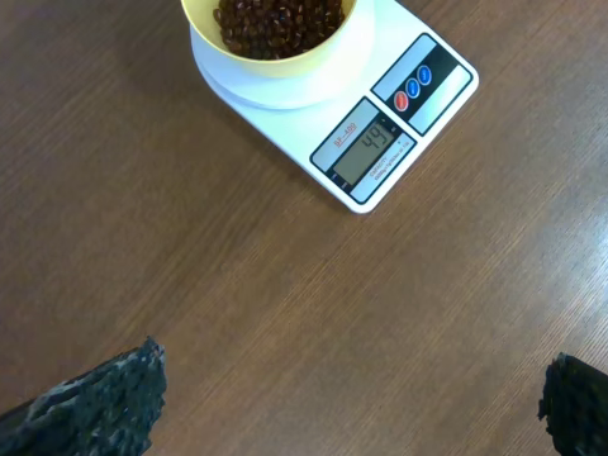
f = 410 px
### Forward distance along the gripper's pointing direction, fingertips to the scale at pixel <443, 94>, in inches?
~10.7 in

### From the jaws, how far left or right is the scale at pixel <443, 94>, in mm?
66 mm to the right

